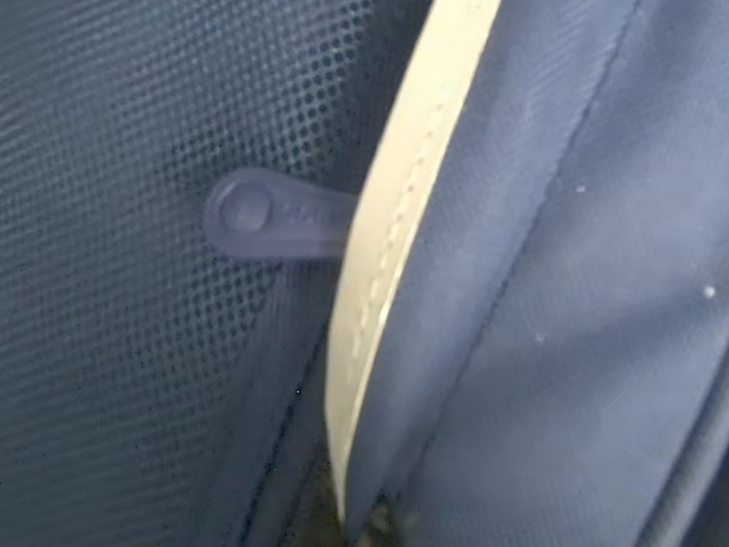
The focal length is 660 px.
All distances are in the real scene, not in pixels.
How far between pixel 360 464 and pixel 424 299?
23mm

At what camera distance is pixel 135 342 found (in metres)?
0.11

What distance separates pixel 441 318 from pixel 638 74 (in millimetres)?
42

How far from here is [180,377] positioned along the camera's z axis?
11.5 cm

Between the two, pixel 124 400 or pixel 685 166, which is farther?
pixel 124 400

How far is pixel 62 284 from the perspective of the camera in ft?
0.37

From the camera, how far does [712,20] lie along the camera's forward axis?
87 mm

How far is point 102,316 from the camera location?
0.374 feet

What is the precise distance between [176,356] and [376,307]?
0.124 ft

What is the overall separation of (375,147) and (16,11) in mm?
65

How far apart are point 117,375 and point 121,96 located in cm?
4.4

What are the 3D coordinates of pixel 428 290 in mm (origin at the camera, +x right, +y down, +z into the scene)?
(9, 2, 98)

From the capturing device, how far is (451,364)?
0.10m

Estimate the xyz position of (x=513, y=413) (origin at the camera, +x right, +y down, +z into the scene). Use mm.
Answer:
(22, 19, 106)

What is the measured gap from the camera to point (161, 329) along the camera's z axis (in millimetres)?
113

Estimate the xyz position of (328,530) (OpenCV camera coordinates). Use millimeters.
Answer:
(-5, 29, 89)

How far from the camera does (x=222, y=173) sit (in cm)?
10.5

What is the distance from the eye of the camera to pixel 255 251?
0.10 metres
